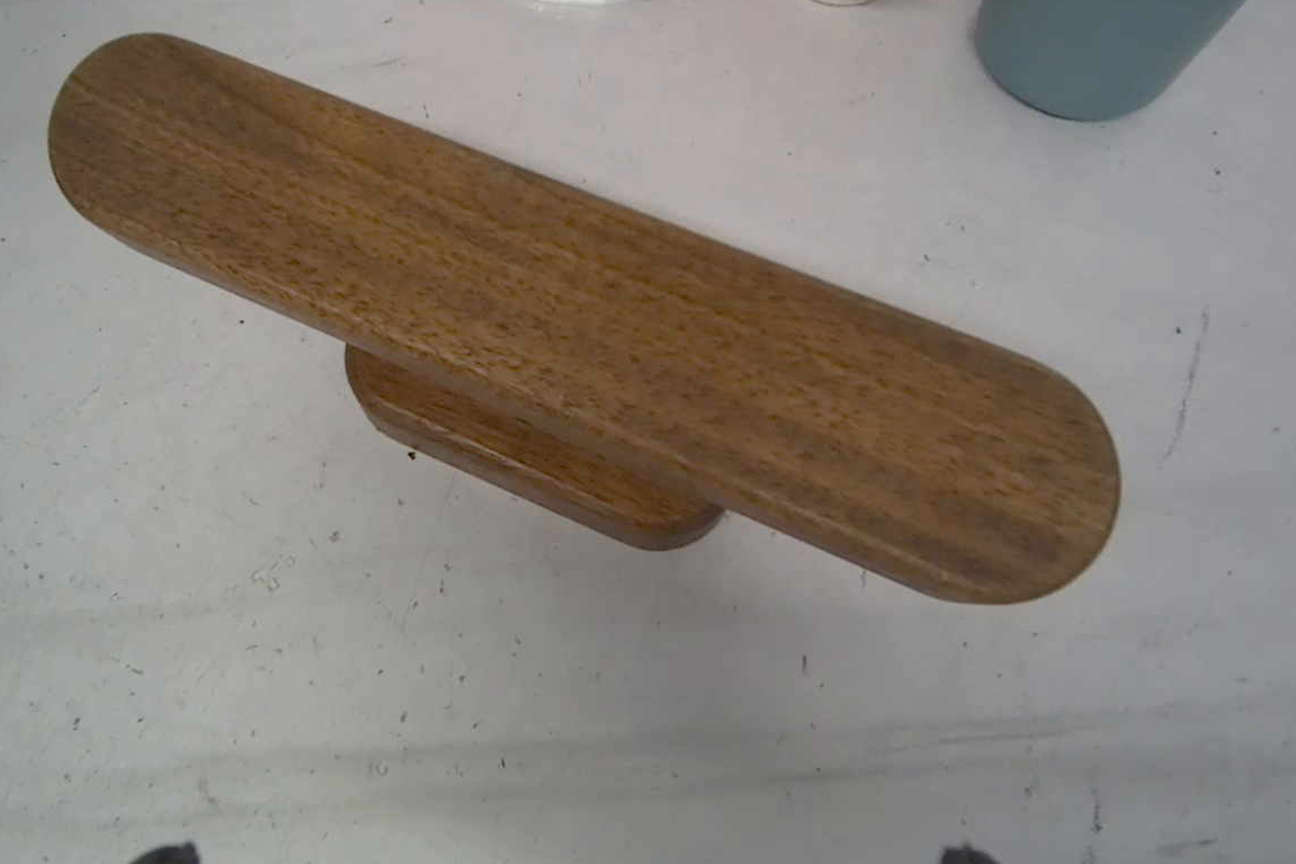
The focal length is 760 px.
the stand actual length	9.9 inches
